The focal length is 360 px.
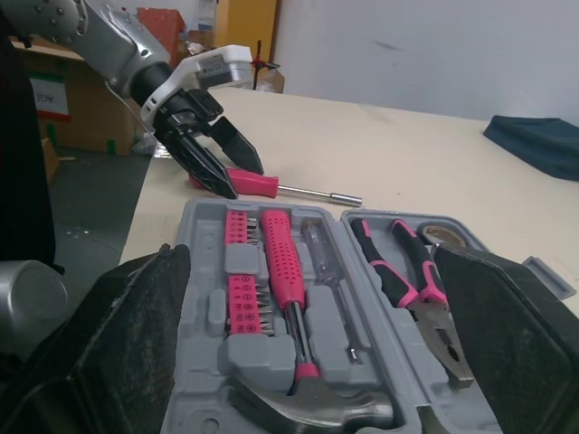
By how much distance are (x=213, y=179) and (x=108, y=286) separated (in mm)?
254

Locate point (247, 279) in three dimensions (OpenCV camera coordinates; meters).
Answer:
(-0.027, 0.038, 0.226)

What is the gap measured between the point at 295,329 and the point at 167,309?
132mm

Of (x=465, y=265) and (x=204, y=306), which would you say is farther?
(x=204, y=306)

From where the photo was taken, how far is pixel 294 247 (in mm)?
267

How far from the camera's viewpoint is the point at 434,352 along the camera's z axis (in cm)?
20.6

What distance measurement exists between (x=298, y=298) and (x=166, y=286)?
5.70 inches

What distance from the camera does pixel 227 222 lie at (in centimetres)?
27.2

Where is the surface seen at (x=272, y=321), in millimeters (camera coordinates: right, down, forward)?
(-11, 60, 214)

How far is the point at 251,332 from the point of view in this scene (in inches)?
7.71

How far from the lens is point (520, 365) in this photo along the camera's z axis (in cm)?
6.6

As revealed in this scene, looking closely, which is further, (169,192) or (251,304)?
(169,192)

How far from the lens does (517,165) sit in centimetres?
64.3

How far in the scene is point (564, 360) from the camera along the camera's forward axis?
57 mm

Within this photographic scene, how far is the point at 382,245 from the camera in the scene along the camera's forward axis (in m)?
0.303

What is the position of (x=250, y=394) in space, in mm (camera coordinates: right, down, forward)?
(-18, 80, 164)

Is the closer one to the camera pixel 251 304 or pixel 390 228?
pixel 251 304

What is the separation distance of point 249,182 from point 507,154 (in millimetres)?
578

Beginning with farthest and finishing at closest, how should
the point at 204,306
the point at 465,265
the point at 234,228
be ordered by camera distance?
the point at 234,228, the point at 204,306, the point at 465,265

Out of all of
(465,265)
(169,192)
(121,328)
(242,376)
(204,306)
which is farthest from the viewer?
(169,192)

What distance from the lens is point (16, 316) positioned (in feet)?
1.049

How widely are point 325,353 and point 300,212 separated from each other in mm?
130

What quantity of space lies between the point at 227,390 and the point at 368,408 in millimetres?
67
